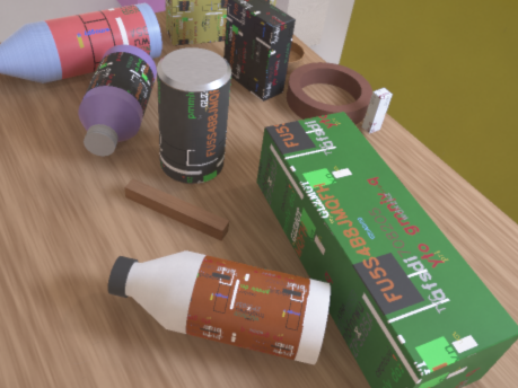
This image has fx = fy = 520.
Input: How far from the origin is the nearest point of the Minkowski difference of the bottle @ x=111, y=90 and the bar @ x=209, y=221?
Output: 3.5 cm
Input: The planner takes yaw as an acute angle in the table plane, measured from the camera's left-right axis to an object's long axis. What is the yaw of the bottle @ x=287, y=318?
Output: 11°
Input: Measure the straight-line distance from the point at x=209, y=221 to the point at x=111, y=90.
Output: 16.7 cm
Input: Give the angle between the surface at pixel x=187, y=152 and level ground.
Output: 90°
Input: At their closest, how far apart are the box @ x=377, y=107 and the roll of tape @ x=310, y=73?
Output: 0.8 cm
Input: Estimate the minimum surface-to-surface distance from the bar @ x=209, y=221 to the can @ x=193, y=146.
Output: 2.7 cm
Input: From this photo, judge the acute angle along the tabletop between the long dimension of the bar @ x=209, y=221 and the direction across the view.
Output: 25°
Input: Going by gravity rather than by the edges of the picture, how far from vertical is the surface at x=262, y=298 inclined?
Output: 73°
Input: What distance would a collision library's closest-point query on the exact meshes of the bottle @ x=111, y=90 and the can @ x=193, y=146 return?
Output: 2.8 cm
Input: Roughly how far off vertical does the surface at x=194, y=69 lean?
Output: 90°
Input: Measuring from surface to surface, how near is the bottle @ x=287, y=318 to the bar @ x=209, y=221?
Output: 4.8 cm
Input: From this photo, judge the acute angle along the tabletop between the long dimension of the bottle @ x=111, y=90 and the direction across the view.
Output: 88°
